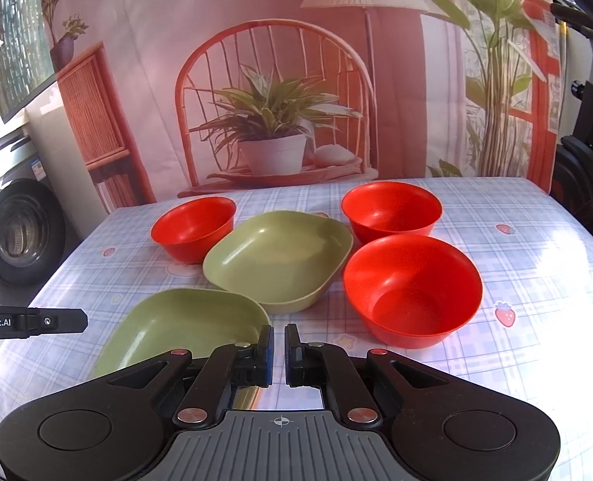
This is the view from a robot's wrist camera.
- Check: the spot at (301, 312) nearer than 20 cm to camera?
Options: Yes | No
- No
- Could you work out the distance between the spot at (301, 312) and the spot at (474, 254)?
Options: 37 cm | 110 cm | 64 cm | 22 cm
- 22 cm
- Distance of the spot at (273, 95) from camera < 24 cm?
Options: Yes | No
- No
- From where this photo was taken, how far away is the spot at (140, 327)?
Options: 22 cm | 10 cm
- 22 cm
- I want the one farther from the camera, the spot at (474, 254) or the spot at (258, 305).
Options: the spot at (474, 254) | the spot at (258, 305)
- the spot at (474, 254)
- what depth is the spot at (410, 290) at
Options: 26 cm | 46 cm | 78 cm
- 26 cm
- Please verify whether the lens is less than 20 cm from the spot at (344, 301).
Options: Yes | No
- No
